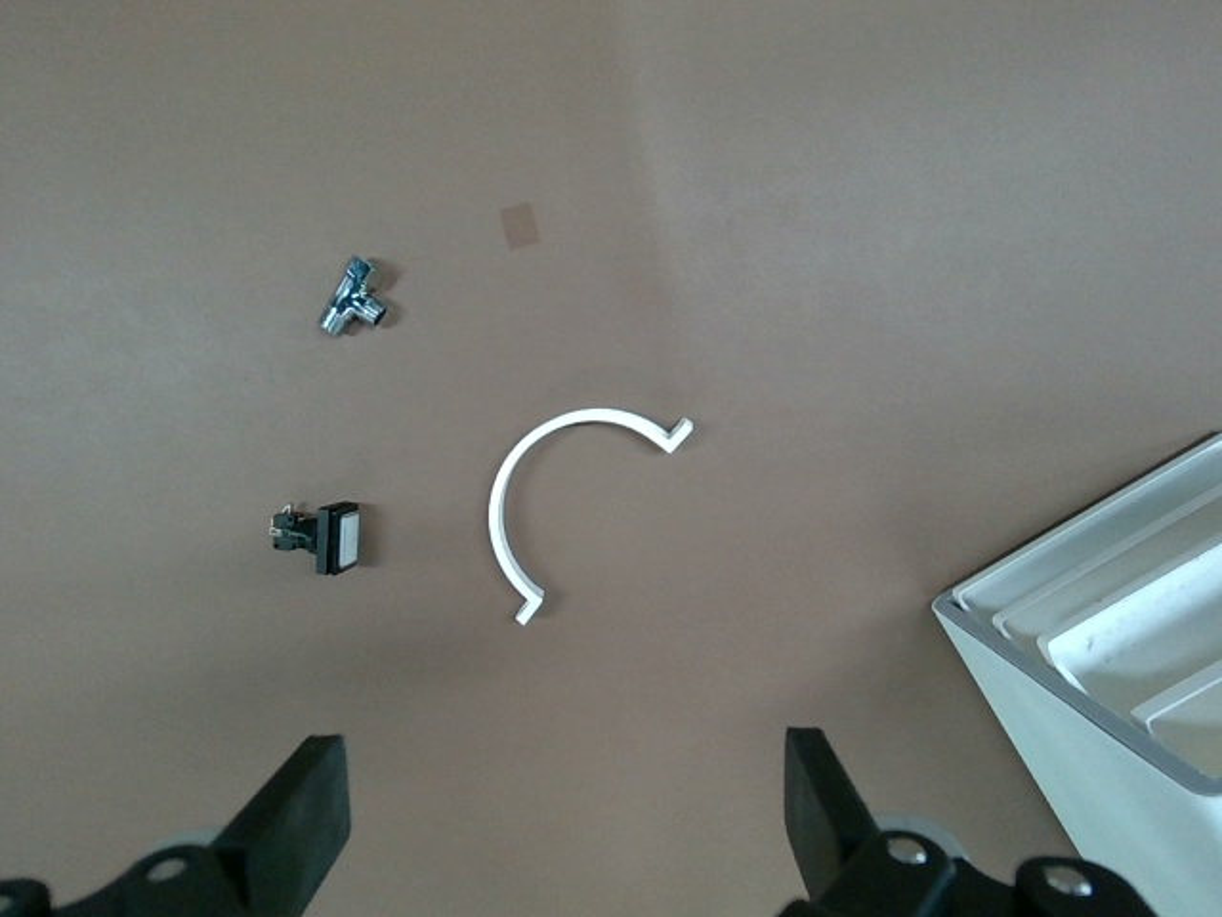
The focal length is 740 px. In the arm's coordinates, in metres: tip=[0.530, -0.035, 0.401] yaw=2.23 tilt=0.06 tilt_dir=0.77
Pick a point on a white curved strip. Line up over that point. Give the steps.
White curved strip: pixel (596, 415)
Going straight down, the gripper lands at: (600, 471)
Error right in the image ≈ -0.003 m
Error up in the image ≈ 0.042 m
Image right, in the arm's axes = (cos(yaw), sin(yaw)) = (cos(2.23), sin(2.23)) = (-0.612, 0.790)
Image up, in the arm's axes = (-sin(yaw), cos(yaw)) = (-0.790, -0.612)
Move = error right · image right + error up · image up = -0.003 · (-0.612, 0.790) + 0.042 · (-0.790, -0.612) = (-0.031, -0.028) m
Goal = tip + move = (0.530, -0.035) + (-0.031, -0.028) = (0.499, -0.063) m
Length of the move = √((-0.031)² + (-0.028)²) = 0.042 m
Lined up before the move (within 0.02 m)? 0.042 ≥ 0.02, so no
